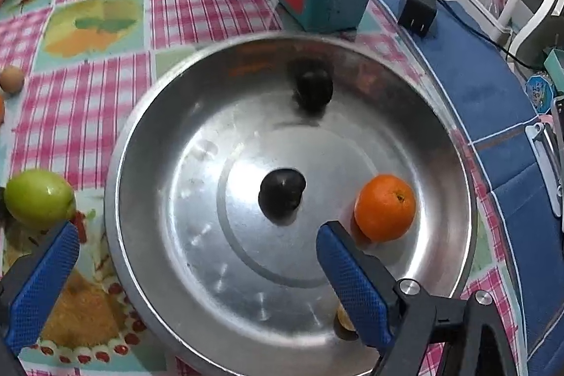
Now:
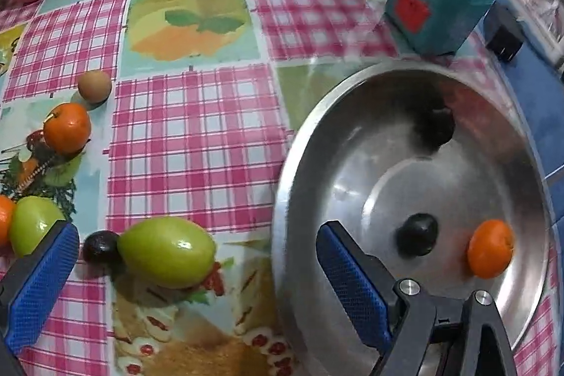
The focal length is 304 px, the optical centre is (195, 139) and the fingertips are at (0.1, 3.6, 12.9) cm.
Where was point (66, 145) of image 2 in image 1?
out of view
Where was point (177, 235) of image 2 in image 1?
[43, 185]
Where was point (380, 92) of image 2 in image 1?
[245, 62]
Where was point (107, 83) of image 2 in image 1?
[21, 77]
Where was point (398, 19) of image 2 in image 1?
[286, 3]
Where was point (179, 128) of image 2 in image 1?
[68, 108]
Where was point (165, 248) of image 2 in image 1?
[34, 196]
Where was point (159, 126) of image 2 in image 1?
[54, 107]
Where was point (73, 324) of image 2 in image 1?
out of view
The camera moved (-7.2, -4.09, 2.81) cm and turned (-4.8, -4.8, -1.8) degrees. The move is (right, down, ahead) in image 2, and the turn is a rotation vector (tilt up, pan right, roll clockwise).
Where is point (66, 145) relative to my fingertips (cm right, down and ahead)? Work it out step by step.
Match in image 1: out of view, so can't triangulate
Depth by eye ≈ 19.6 cm
Right of the camera ≈ -8.9 cm
Down from the camera ≈ 0.4 cm
Offset = (right, down, depth) − fingertips = (-8.9, 0.4, 19.6) − (0.1, 3.6, 12.9) = (-9.0, -3.2, 6.7) cm
Would the fingertips close on that exact spot? no
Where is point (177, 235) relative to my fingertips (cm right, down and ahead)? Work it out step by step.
Match in image 1: (43, 185)
Lens distortion: too large to triangulate
Depth by eye ≈ 14.6 cm
Right of the camera ≈ -0.9 cm
Down from the camera ≈ 4.8 cm
Offset = (right, down, depth) − fingertips = (-0.9, 4.8, 14.6) − (0.1, 3.6, 12.9) = (-1.0, 1.2, 1.7) cm
Would the fingertips close on that exact spot? maybe
